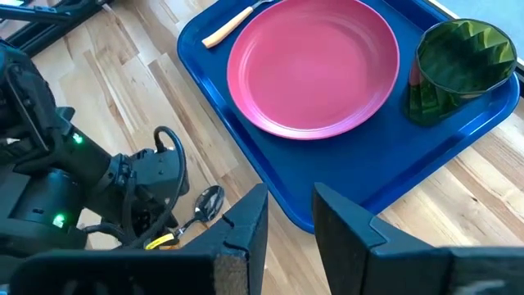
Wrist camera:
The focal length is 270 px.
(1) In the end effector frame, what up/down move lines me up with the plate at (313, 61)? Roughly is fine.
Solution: up by 4 centimeters
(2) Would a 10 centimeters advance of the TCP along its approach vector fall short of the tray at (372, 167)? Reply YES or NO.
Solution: YES
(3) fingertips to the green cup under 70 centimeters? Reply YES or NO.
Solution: YES
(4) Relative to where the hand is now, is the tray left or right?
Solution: right
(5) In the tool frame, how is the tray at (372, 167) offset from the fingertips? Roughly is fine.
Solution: right by 13 centimeters, down by 10 centimeters, forward by 24 centimeters
